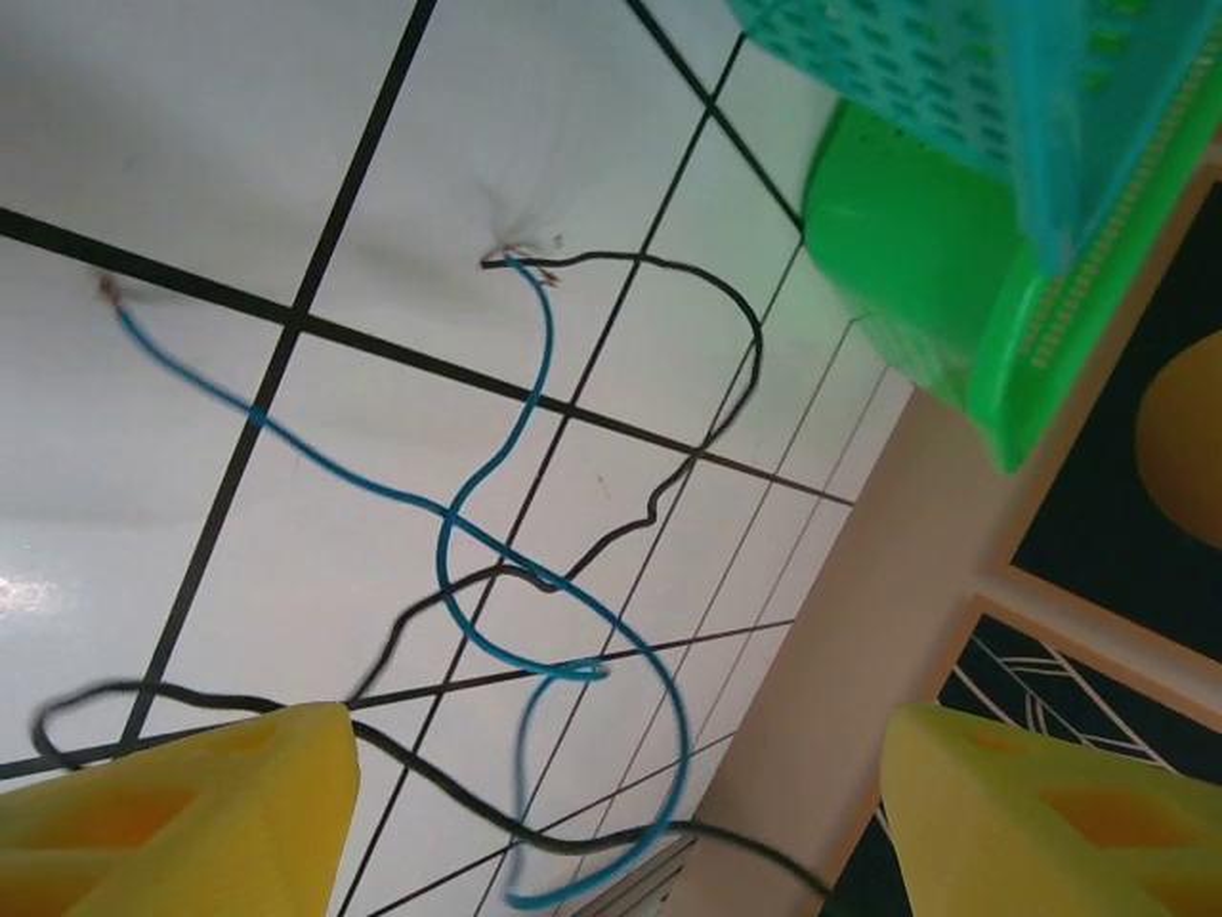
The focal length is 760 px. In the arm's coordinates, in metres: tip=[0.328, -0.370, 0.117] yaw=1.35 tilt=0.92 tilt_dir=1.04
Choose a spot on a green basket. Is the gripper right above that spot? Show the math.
Green basket: at (913, 237)
Where the gripper would land: (195, 424)
Offset right in the picture ≈ 0.214 m
Offset up in the picture ≈ -0.021 m (as if seen from straight overhead; perspective puts the point's pixel above the landing spot)
Picture right, in the arm's axes = (cos(yaw), sin(yaw)) = (cos(1.35), sin(1.35)) = (0.219, 0.976)
Picture up, in the arm's axes = (-sin(yaw), cos(yaw)) = (-0.976, 0.219)
Move = offset right * picture right + offset up * picture up = 0.214 * (0.219, 0.976) + (-0.021) * (-0.976, 0.219) = (0.067, 0.204) m
Goal = tip + move = (0.328, -0.370) + (0.067, 0.204) = (0.395, -0.166) m
Distance to move = sqrt(0.067^2 + 0.204^2) = 0.215 m
Lined up (within 0.02 m)? 0.215 >= 0.02, so no
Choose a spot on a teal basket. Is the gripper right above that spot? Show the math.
Teal basket: at (1045, 94)
Where the gripper would land: (195, 424)
Offset right in the picture ≈ 0.096 m
Offset up in the picture ≈ 0.055 m
Picture right, in the arm's axes = (cos(yaw), sin(yaw)) = (cos(1.35), sin(1.35)) = (0.219, 0.976)
Picture up, in the arm's axes = (-sin(yaw), cos(yaw)) = (-0.976, 0.219)
Move = offset right * picture right + offset up * picture up = 0.096 * (0.219, 0.976) + 0.055 * (-0.976, 0.219) = (-0.033, 0.106) m
Goal = tip + move = (0.328, -0.370) + (-0.033, 0.106) = (0.295, -0.264) m
Distance to move = sqrt((-0.033)^2 + 0.106^2) = 0.111 m
Lined up (within 0.02 m)? 0.111 >= 0.02, so no
